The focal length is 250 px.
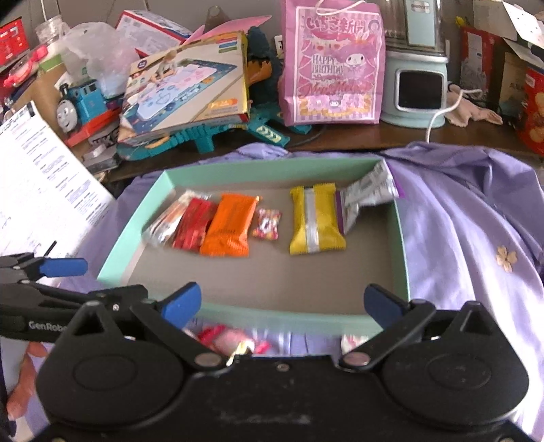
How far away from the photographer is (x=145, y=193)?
0.490 meters

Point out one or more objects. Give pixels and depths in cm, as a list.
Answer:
- shallow mint-green cardboard box [134,226]: 35.4 cm

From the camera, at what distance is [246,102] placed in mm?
447

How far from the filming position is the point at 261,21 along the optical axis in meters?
0.487

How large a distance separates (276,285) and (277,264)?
0.098 ft

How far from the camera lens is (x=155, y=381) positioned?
0.044m

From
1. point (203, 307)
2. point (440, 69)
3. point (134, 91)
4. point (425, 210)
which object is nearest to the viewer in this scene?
point (203, 307)

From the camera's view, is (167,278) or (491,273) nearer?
(491,273)

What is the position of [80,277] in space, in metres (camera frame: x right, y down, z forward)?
(-0.372, 0.097, 0.351)

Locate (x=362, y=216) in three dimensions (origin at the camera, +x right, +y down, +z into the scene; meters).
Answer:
(0.112, -0.013, 0.339)

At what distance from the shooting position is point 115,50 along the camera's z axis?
1.467 ft

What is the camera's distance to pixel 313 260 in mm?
308

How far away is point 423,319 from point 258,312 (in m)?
0.171

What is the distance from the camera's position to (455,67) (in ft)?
1.955

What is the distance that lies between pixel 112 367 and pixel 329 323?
7.68 inches

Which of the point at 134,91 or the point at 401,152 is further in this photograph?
the point at 134,91

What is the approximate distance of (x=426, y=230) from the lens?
0.304 m

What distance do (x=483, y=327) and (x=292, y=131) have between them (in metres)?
0.510
